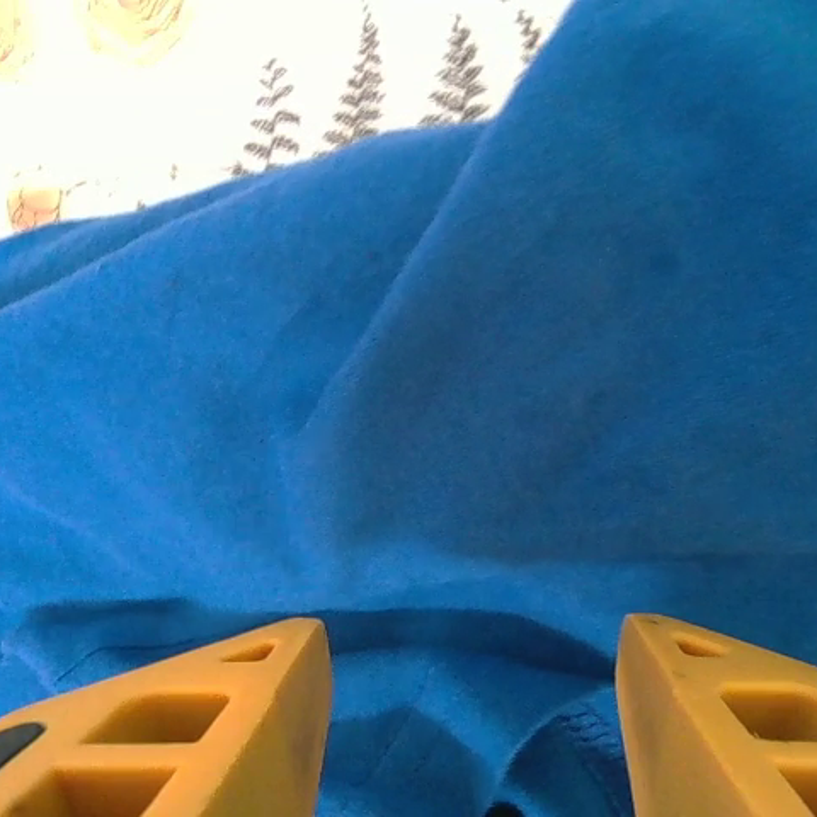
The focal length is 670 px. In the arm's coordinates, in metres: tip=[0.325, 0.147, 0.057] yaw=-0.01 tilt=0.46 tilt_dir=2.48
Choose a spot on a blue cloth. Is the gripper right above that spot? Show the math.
Blue cloth: at (656, 339)
Spot straight below the gripper: (511, 598)
Error right in the picture: about 0.022 m
Error up in the picture: about 0.043 m
Picture right, in the arm's axes = (cos(yaw), sin(yaw)) = (cos(-0.01), sin(-0.01)) = (1.000, -0.010)
Picture up, in the arm's axes = (-sin(yaw), cos(yaw)) = (0.010, 1.000)
Move = error right * picture right + error up * picture up = 0.022 * (1.000, -0.010) + 0.043 * (0.010, 1.000) = (0.022, 0.043) m
Goal = tip + move = (0.325, 0.147) + (0.022, 0.043) = (0.347, 0.190) m
Distance to move = sqrt(0.022^2 + 0.043^2) = 0.048 m
Lined up (within 0.02 m)? 0.048 >= 0.02, so no
